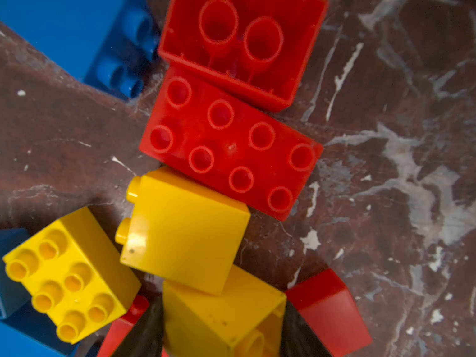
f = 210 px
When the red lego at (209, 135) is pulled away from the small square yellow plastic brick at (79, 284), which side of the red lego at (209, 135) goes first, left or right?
Right.
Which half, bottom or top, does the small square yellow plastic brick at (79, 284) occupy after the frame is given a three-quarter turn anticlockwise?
Top.
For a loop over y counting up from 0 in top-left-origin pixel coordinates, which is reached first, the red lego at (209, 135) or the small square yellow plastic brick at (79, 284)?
The red lego.
